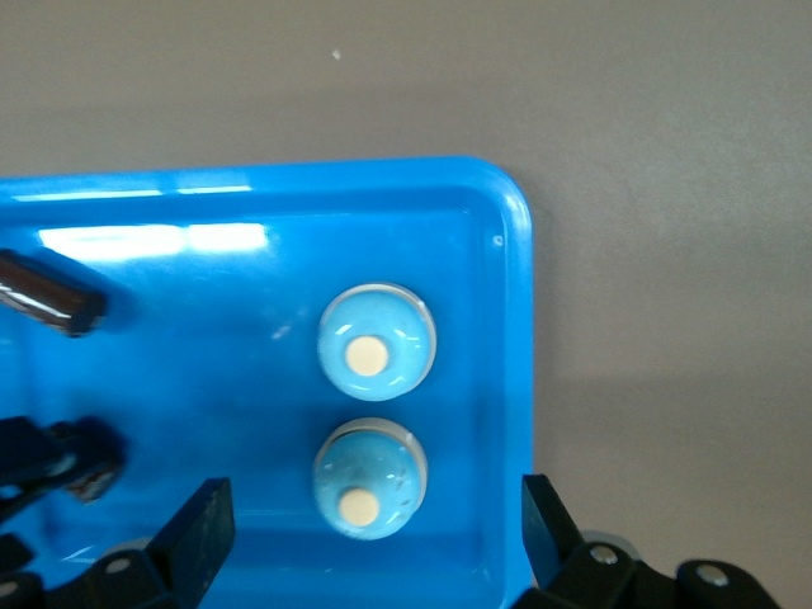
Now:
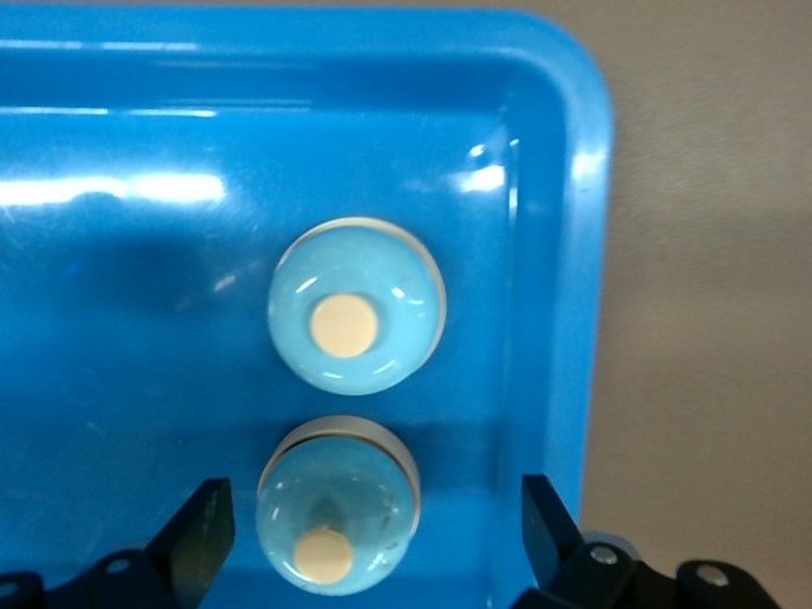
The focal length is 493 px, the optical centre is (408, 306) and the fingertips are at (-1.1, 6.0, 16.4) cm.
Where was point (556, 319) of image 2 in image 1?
[506, 347]
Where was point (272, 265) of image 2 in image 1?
[318, 317]
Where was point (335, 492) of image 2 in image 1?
[366, 468]
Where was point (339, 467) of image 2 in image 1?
[367, 451]
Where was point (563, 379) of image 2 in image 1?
[514, 387]
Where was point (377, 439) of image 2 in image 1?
[393, 432]
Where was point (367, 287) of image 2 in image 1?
[381, 331]
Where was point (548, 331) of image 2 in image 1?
[502, 354]
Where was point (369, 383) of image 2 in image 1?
[386, 393]
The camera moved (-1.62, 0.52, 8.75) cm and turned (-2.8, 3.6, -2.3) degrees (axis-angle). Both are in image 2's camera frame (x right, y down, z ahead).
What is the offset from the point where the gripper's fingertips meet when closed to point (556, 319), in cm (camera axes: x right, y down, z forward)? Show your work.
Same point in image 1: (506, 347)
Lens distortion: small
Corrected for the turn = (506, 347) rotated by (2.8, -3.6, 2.3) degrees = (473, 326)
Shift in x = 473 - 556 = -83 px
Pixels from centre = 473 - 408 = 65 px
Depth = (focal length * move right - pixels from centre * move ahead) / shift = (493 * (-1.62) - 65 * 8.75) / (-83) = (-798.66 - 568.75) / (-83) = -1367.41 / (-83) = 16.5 cm
Right of the camera = (x - centre x) * depth / focal length = (556 - 408) * 16.5 / 493 = 5.0 cm
Down from the camera = (y - centre y) * depth / focal length = (319 - 306) * 16.5 / 493 = 0.4 cm
From the fingertips = (right, down, depth) - fingertips = (5.0, 0.4, 16.5) - (-1.1, 6.0, 16.4) = (6.1, -5.6, 0.1) cm
Would closing now pinch that exact spot? no
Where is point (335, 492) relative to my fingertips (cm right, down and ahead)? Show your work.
Same point in image 1: (366, 468)
Lens distortion: small
Corrected for the turn = (366, 468) rotated by (2.8, -3.6, 2.3) degrees = (329, 440)
Shift in y = 440 - 492 = -52 px
Pixels from centre = 440 - 306 = 134 px
Depth = (focal length * move down - pixels from centre * move ahead) / shift = (493 * 0.52 - 134 * 8.75) / (-52) = (256.36 - 1172.5) / (-52) = -916.14 / (-52) = 17.6 cm
Right of the camera = (x - centre x) * depth / focal length = (335 - 408) * 17.6 / 493 = -2.6 cm
Down from the camera = (y - centre y) * depth / focal length = (492 - 306) * 17.6 / 493 = 6.6 cm
From the fingertips = (right, down, depth) - fingertips = (-2.6, 6.6, 17.6) - (-1.1, 6.0, 16.4) = (-1.5, 0.6, 1.2) cm
Would closing now pinch that exact spot? maybe
